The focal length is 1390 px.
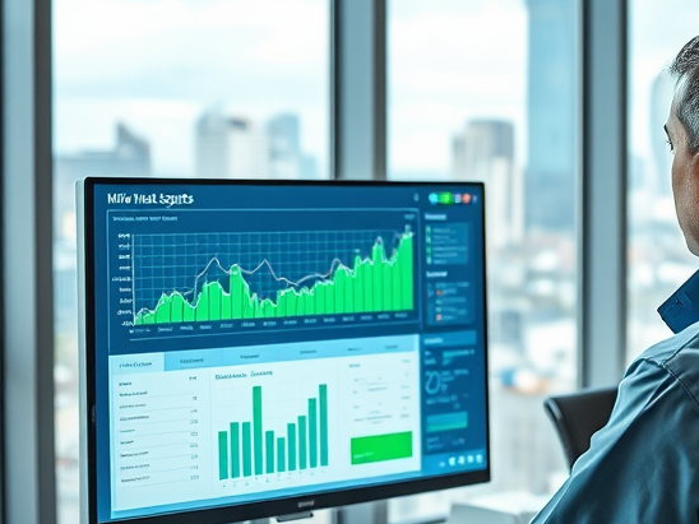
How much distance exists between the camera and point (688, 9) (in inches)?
210

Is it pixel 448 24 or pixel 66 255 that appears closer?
pixel 66 255

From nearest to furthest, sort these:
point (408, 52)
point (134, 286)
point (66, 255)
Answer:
point (134, 286), point (66, 255), point (408, 52)

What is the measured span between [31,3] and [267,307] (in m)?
1.77

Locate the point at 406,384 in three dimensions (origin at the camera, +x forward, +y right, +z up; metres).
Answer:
(2.07, 0.08, -0.18)

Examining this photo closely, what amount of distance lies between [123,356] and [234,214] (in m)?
0.25

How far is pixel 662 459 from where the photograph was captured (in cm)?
125

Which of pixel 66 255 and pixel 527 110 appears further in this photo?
pixel 527 110

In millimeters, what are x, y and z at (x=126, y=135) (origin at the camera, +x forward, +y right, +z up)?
(3810, -597, 340)

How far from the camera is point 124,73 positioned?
3.81m

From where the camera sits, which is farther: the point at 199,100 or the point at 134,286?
the point at 199,100

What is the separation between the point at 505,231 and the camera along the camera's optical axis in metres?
4.75

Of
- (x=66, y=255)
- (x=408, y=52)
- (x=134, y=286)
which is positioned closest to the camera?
(x=134, y=286)

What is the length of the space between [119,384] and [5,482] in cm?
187

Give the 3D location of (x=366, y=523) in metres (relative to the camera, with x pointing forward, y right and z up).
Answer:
(4.22, 0.05, -0.79)

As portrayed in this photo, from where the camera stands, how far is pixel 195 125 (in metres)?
3.95

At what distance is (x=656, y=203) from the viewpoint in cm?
520

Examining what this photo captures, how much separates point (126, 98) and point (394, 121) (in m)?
0.92

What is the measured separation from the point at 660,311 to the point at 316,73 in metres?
2.78

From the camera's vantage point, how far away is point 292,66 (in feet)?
13.7

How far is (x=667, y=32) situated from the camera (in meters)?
5.27

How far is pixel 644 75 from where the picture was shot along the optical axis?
16.9 feet

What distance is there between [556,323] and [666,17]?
4.29 ft
